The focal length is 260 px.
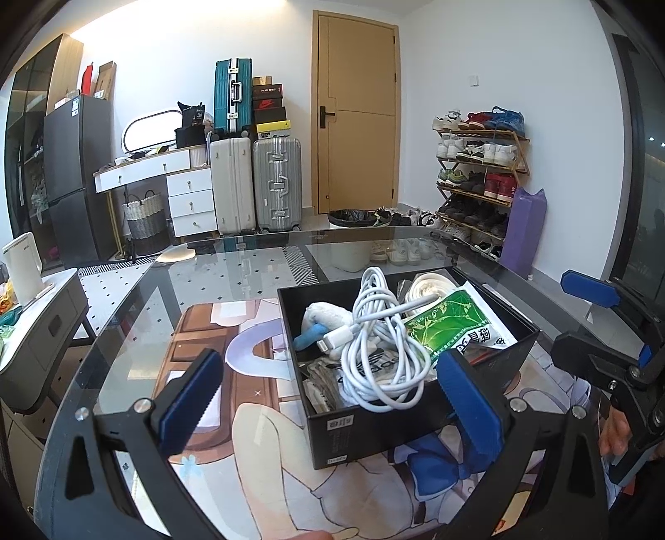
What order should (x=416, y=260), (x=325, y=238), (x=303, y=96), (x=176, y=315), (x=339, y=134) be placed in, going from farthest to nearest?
(x=339, y=134)
(x=303, y=96)
(x=325, y=238)
(x=416, y=260)
(x=176, y=315)

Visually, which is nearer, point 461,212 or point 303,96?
point 461,212

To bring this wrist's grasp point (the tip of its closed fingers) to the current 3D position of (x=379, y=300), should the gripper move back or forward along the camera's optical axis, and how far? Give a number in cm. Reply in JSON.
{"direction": "forward", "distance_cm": 2.6}

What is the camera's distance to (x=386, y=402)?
0.309 ft

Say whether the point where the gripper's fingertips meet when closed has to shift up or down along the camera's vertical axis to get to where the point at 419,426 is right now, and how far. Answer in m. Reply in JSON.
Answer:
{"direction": "down", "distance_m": 0.064}

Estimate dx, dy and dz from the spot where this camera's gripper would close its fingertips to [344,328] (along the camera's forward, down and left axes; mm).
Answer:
(2, -7, -7)

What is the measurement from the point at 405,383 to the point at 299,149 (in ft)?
6.100

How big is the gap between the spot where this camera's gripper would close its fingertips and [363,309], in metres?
0.037

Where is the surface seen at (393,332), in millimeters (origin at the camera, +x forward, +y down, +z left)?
(140, 32, -35)

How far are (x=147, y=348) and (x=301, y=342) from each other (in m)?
0.187

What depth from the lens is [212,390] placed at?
0.309 ft

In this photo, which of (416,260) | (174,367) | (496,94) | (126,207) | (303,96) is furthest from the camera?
(303,96)

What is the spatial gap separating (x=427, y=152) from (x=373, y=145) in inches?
21.66

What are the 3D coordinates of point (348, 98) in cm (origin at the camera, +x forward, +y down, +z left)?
(200.8, -169.5, -16.4)

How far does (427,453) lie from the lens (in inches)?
5.52

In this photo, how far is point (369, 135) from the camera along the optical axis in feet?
7.387

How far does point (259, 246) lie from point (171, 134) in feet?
6.395

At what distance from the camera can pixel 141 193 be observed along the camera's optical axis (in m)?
1.687

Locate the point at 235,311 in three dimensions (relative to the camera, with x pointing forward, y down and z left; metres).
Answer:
(0.294, 0.043, 0.116)

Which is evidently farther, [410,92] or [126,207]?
[410,92]

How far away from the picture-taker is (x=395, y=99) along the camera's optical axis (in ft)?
6.983

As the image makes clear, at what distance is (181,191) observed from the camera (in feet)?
5.052

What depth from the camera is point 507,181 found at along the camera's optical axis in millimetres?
1150

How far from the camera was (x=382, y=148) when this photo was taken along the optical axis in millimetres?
2361

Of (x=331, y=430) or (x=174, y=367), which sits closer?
(x=331, y=430)

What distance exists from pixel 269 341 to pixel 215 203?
1712 millimetres

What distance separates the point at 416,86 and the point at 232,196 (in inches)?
78.97
